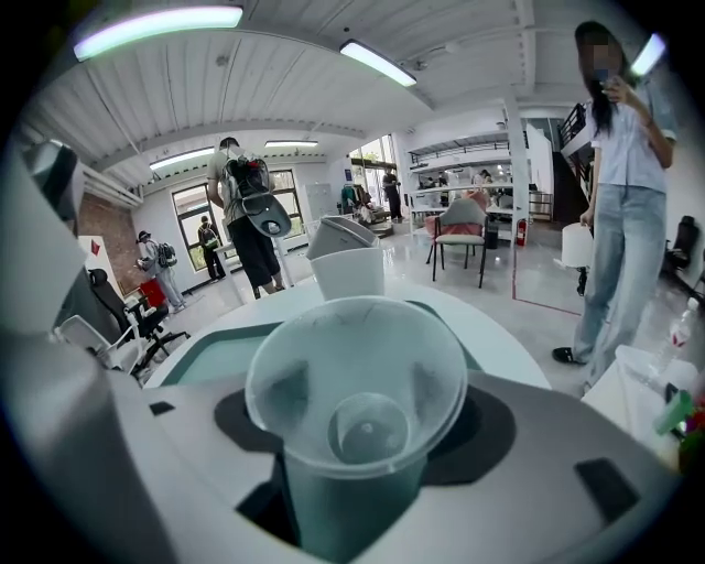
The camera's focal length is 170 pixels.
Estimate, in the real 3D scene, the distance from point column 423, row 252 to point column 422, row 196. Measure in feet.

4.5 ft

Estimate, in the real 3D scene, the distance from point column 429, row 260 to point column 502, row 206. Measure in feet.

5.8 ft

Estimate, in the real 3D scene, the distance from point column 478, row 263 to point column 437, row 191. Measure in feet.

5.7 ft

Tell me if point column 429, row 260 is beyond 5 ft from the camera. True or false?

true

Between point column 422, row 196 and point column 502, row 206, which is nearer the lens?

point column 502, row 206

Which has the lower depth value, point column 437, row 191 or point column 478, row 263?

point column 478, row 263

